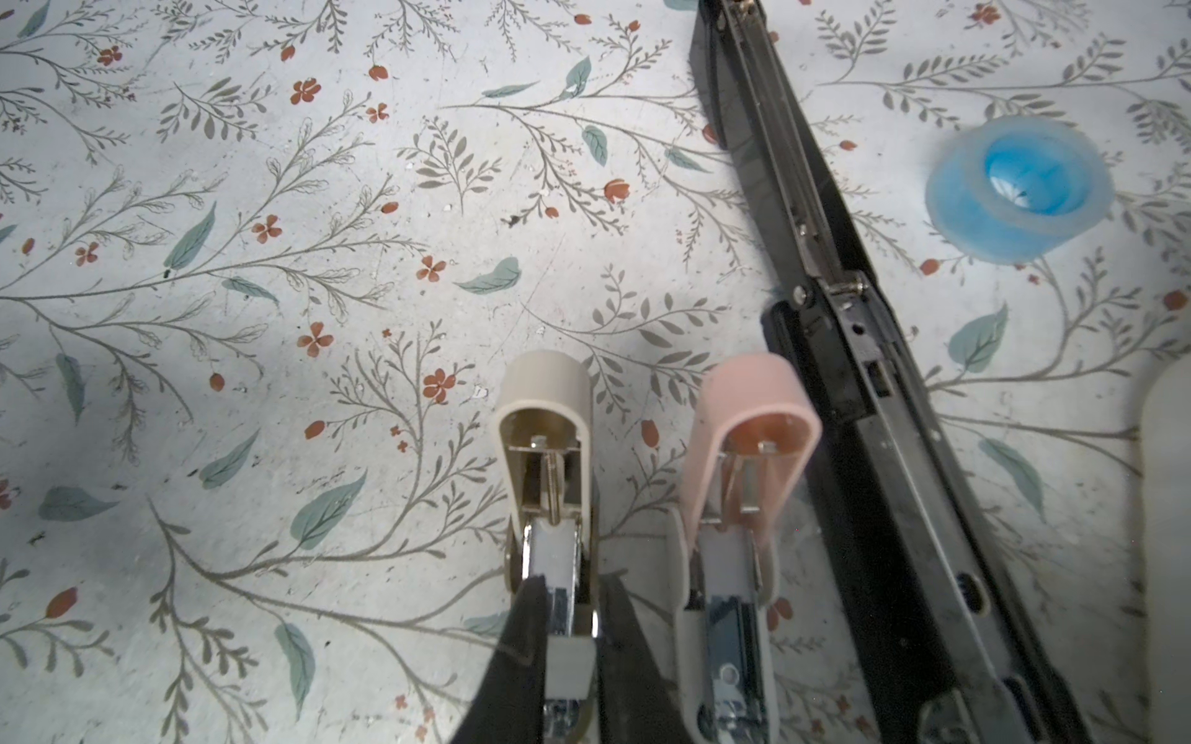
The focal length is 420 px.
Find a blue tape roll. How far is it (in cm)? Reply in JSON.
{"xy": [1019, 187], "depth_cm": 16.7}
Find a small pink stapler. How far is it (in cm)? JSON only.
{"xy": [754, 435], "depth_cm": 8.9}
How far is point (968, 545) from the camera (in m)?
0.111
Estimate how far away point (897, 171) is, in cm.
18.1
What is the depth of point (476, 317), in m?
0.173
